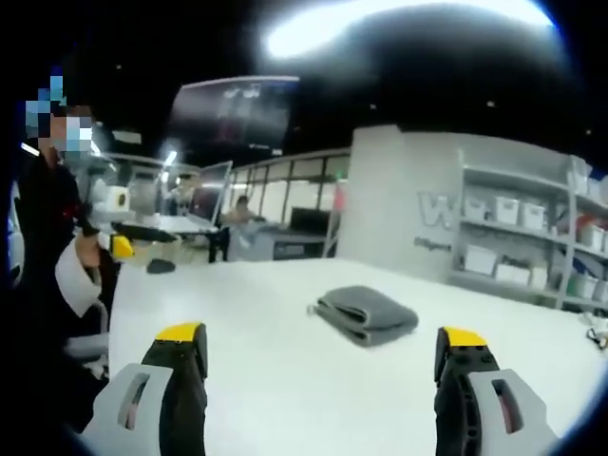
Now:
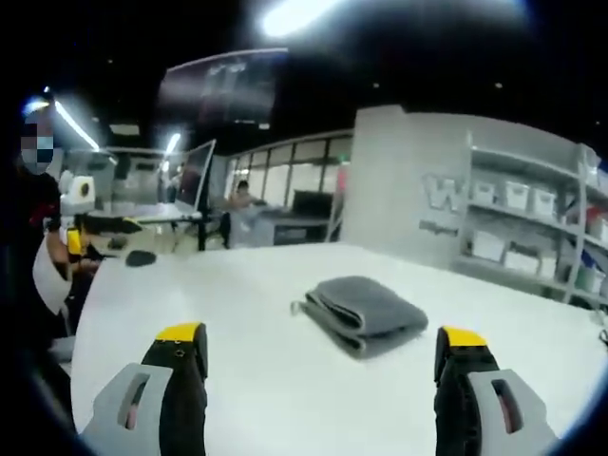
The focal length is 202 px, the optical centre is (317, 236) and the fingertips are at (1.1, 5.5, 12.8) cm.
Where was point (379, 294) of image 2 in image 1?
[380, 300]
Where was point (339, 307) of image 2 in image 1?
[348, 307]
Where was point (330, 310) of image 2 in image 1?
[340, 310]
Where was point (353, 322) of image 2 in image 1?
[360, 318]
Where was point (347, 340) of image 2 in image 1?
[354, 333]
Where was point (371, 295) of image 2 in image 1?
[373, 300]
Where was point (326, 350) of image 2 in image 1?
[336, 344]
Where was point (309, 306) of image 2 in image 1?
[321, 309]
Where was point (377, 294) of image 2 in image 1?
[378, 299]
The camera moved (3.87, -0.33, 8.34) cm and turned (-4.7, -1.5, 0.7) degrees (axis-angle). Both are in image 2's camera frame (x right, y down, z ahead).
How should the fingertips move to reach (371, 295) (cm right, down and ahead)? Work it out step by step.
In image 1: (373, 300)
Lens distortion: too large to triangulate
Depth ≈ 34.5 cm
Right of the camera ≈ 9.9 cm
Down from the camera ≈ 10.7 cm
From the fingertips = (right, down, depth) − fingertips = (9.9, 10.7, 34.5) − (1.1, 5.5, 12.8) = (8.8, 5.2, 21.7) cm
Would closing now pinch that exact spot? no
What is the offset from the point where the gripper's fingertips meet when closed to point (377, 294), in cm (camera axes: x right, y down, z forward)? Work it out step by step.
In image 1: (378, 299)
Lens distortion: too large to triangulate
Depth ≈ 35.6 cm
Right of the camera ≈ 11.3 cm
Down from the camera ≈ 10.7 cm
From the fingertips = (right, down, depth) − fingertips = (11.3, 10.7, 35.6) − (1.1, 5.5, 12.8) = (10.2, 5.2, 22.8) cm
Would closing now pinch that exact spot? no
